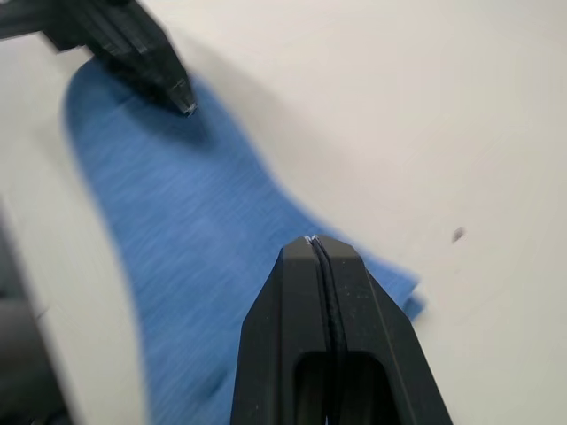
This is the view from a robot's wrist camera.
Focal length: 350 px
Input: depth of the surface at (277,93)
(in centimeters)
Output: 21.2 cm
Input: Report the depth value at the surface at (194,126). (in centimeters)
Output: 18.5 cm
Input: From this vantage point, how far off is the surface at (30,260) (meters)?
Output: 0.145 m
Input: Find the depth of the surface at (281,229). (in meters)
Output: 0.150 m
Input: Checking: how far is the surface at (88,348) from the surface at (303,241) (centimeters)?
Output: 9.4 cm
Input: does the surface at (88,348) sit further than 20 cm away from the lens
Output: No
